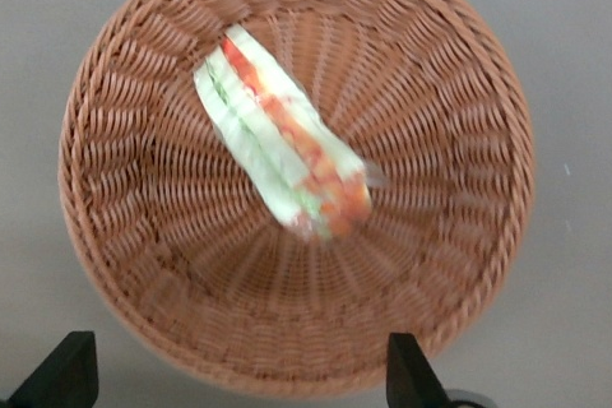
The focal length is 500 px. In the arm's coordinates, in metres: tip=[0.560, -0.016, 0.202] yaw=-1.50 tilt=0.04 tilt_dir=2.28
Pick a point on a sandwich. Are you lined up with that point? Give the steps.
Sandwich: pixel (281, 143)
Going straight down, the gripper lands at: (273, 199)
Offset right in the image ≈ 0.010 m
Offset up in the image ≈ 0.054 m
Image right, in the arm's axes = (cos(yaw), sin(yaw)) = (cos(-1.50), sin(-1.50)) = (0.071, -0.997)
Image up, in the arm's axes = (-sin(yaw), cos(yaw)) = (0.997, 0.071)
Move = offset right · image right + offset up · image up = 0.010 · (0.071, -0.997) + 0.054 · (0.997, 0.071) = (0.055, -0.006) m
Goal = tip + move = (0.560, -0.016) + (0.055, -0.006) = (0.615, -0.022) m
Length of the move = √(0.055² + (-0.006)²) = 0.055 m
Lined up (within 0.02 m)? 0.055 ≥ 0.02, so no
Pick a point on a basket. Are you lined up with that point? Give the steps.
Basket: pixel (126, 237)
Going straight down, the gripper lands at: (273, 199)
Offset right in the image ≈ -0.101 m
Offset up in the image ≈ -0.019 m
Image right, in the arm's axes = (cos(yaw), sin(yaw)) = (cos(-1.50), sin(-1.50)) = (0.071, -0.997)
Image up, in the arm's axes = (-sin(yaw), cos(yaw)) = (0.997, 0.071)
Move = offset right · image right + offset up · image up = -0.101 · (0.071, -0.997) + (-0.019) · (0.997, 0.071) = (-0.026, 0.099) m
Goal = tip + move = (0.560, -0.016) + (-0.026, 0.099) = (0.534, 0.083) m
Length of the move = √((-0.026)² + 0.099²) = 0.102 m
Lined up (within 0.02 m)? 0.102 ≥ 0.02, so no
